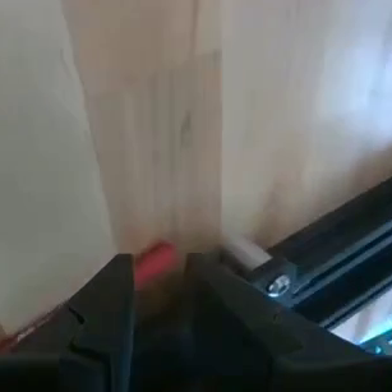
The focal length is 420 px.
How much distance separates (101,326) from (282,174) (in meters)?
0.12

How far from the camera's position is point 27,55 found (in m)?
0.09

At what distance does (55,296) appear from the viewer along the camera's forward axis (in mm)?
131

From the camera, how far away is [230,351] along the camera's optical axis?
77mm

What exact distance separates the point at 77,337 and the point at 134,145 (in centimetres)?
7.0

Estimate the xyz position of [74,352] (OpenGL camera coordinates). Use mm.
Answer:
(-17, -22, -56)

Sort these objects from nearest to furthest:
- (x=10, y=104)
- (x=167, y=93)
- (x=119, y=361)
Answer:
1. (x=119, y=361)
2. (x=10, y=104)
3. (x=167, y=93)

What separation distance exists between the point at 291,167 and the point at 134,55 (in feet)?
0.30

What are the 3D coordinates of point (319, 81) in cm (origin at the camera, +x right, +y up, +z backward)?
(4.3, 4.1, -15.9)

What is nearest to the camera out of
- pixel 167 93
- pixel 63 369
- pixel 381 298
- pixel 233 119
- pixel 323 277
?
pixel 63 369

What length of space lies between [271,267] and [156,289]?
4.4 cm

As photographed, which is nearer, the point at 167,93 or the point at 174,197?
the point at 167,93

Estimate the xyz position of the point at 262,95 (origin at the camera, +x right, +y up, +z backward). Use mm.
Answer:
(21, 33, -144)

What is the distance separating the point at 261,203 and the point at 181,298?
5.1 cm

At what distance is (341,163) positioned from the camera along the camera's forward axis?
198 mm

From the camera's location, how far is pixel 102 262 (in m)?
0.14

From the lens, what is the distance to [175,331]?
15.6cm

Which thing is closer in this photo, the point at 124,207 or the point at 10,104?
the point at 10,104

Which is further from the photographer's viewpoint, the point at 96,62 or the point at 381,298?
the point at 381,298

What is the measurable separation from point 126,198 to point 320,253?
0.11m

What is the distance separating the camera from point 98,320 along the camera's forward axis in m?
0.07

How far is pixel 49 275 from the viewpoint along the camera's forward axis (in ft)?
0.41

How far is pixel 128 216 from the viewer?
0.438ft
